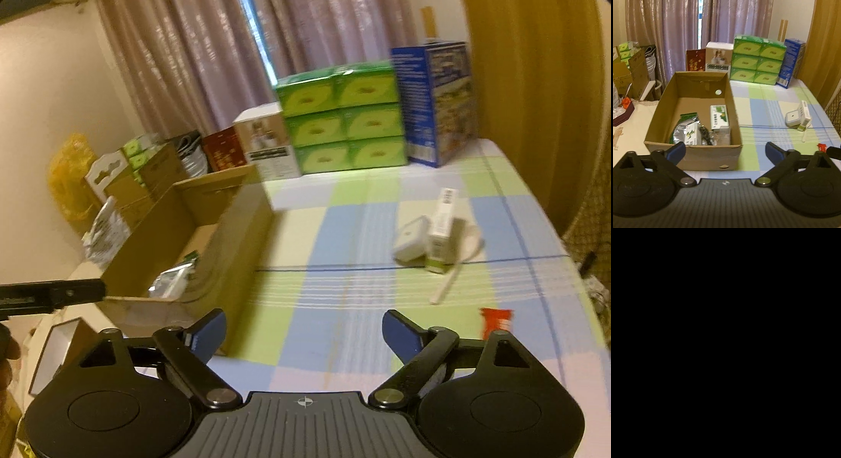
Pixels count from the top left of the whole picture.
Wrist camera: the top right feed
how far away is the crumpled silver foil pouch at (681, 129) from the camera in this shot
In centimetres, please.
approx. 37.4 centimetres
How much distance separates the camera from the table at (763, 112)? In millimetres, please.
approx. 544 millimetres
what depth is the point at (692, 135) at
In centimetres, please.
approx. 35.5 centimetres
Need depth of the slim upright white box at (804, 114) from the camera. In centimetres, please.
approx. 44.9 centimetres
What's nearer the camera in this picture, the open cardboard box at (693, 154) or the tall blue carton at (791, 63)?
the open cardboard box
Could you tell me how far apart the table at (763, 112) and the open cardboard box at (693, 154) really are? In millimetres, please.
approx. 372 millimetres
